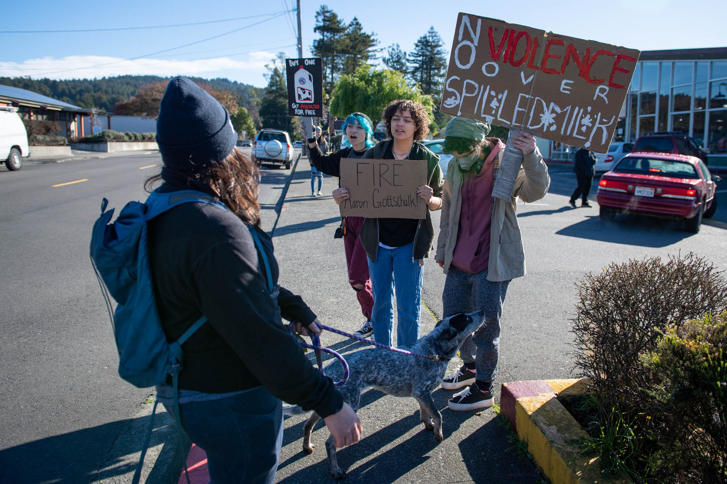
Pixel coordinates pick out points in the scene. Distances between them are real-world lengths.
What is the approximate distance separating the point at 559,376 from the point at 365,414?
1.62 metres

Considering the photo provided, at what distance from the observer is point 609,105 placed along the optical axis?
307cm

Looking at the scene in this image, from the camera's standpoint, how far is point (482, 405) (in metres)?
3.33

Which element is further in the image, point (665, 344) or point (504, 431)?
point (504, 431)

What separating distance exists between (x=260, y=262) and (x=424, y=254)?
2.15 metres

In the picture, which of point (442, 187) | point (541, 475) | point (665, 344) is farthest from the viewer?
point (442, 187)

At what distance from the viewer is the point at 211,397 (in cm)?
152

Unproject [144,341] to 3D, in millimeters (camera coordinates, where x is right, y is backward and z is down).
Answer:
(-682, -1457, 310)

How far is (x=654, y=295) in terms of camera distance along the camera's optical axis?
2.43 meters

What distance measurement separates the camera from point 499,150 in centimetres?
322

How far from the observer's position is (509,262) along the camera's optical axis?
3135 mm

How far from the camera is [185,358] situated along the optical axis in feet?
4.96

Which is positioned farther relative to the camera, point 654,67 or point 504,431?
point 654,67

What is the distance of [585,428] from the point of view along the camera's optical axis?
2.70 m

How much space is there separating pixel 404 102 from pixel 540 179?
1.29 metres

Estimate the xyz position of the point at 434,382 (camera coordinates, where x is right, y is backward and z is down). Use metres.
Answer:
(0.45, -2.94, 0.88)

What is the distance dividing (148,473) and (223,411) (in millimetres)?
1646

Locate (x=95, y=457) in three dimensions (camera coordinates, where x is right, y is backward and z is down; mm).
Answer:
(-1614, -2820, 1300)

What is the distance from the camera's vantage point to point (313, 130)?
5.22 metres

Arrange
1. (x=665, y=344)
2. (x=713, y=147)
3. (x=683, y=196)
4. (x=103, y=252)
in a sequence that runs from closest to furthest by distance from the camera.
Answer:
(x=103, y=252)
(x=665, y=344)
(x=683, y=196)
(x=713, y=147)

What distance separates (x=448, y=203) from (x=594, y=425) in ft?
5.62

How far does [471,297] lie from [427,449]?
107cm

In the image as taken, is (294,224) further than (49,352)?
Yes
